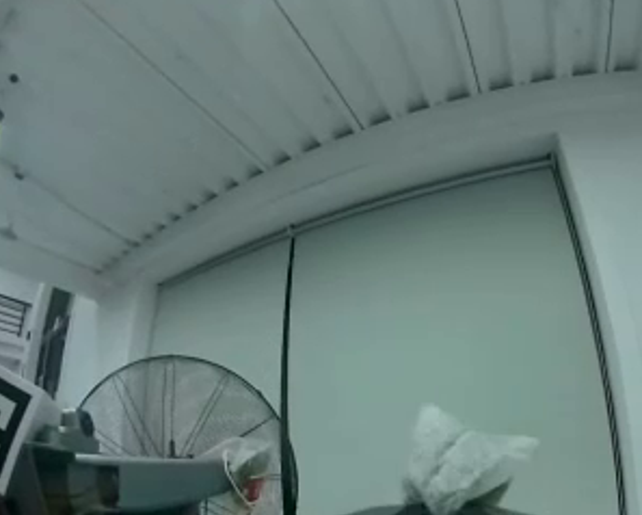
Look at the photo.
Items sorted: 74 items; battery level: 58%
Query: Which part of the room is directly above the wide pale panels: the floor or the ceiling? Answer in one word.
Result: Ceiling
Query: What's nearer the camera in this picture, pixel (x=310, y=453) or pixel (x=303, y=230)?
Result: Pixel (x=310, y=453).
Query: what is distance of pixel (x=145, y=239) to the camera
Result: 328 centimetres.
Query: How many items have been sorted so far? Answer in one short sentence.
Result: So far, 74 items have been sorted.
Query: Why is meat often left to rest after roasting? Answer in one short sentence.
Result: Resting helps the meat hold on to its juices when it is cut.
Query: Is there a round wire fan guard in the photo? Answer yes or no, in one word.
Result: Yes
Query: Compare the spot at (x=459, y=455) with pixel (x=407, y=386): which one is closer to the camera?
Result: The spot at (x=459, y=455).
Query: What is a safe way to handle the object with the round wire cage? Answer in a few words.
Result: Keep fingers outside the cage.
